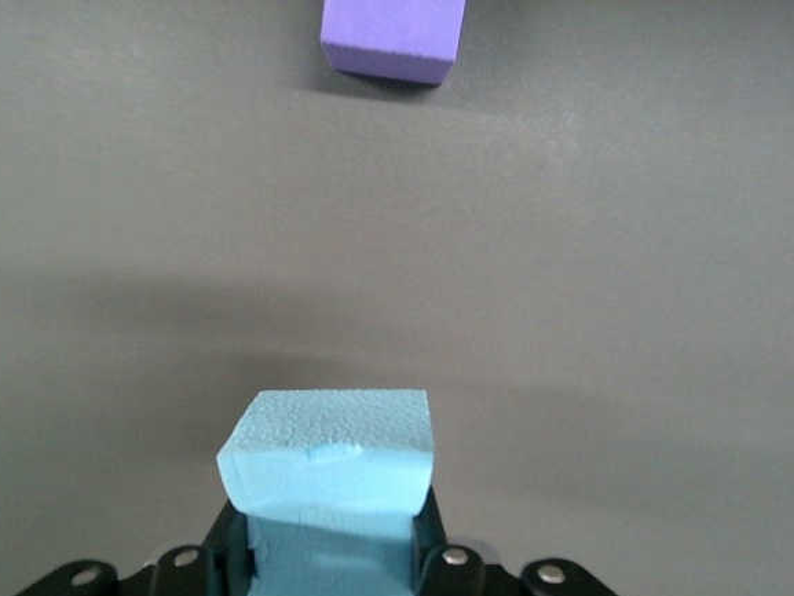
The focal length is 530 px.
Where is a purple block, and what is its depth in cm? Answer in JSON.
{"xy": [392, 35], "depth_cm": 23.7}
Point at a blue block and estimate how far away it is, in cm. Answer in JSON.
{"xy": [325, 475], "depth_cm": 14.1}
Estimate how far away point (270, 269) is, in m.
0.323
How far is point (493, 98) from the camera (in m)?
0.294
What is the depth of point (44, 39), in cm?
29.6
